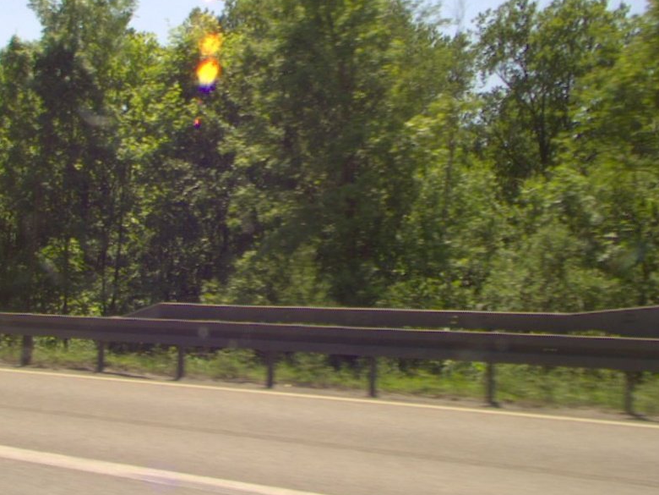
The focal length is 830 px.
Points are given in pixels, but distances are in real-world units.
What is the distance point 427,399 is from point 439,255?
7.86m

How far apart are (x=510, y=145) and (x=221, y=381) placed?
123 feet

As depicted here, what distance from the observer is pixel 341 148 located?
1452 cm

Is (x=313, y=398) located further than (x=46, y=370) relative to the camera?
No

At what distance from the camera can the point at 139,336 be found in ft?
35.5

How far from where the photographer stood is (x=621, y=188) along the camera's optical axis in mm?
21289

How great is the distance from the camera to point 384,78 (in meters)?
16.4

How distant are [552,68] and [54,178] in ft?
78.5

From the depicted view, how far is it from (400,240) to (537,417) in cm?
838

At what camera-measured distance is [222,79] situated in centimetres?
2257

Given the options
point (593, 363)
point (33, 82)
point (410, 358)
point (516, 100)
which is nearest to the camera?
point (593, 363)

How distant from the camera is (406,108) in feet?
59.3

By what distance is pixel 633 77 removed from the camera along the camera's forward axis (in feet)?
61.3

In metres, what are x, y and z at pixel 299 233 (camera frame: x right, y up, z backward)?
(-0.56, 0.23, -14.49)

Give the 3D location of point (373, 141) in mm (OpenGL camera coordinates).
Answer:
(792, 1961, -16515)

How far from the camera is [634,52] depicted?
58.8 ft

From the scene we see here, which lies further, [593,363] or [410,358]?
[410,358]

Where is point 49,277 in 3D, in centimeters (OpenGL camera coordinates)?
(-874, -91, -2488)

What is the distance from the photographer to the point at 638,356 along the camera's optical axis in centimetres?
880

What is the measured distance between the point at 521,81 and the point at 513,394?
32.6 m

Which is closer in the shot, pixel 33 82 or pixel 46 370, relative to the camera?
pixel 46 370

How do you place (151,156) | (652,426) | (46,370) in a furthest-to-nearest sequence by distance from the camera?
(151,156)
(46,370)
(652,426)

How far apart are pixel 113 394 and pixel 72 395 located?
1.52ft
